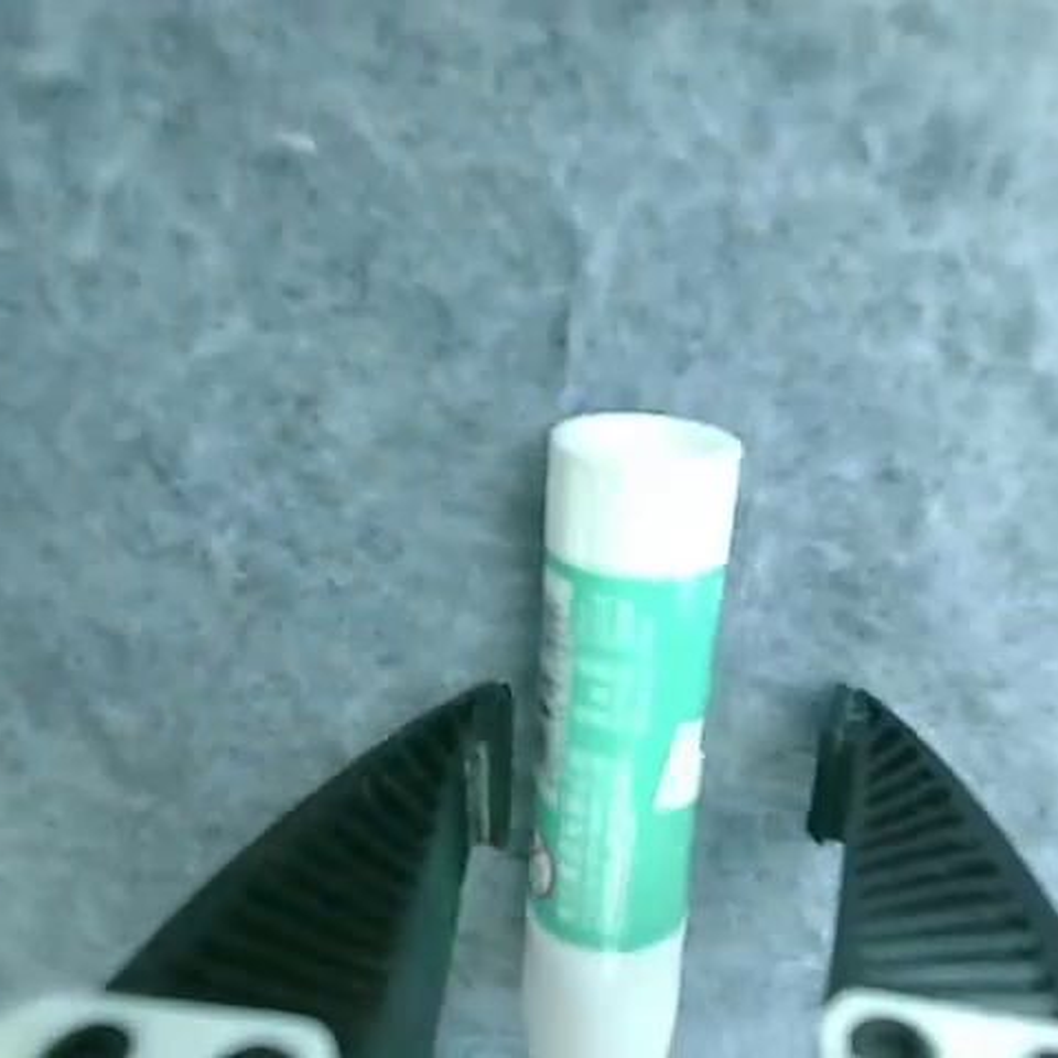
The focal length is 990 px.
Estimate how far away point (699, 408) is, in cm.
11.0
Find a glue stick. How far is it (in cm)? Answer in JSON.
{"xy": [640, 490], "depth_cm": 10.1}
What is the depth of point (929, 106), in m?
0.100
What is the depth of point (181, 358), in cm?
11.0
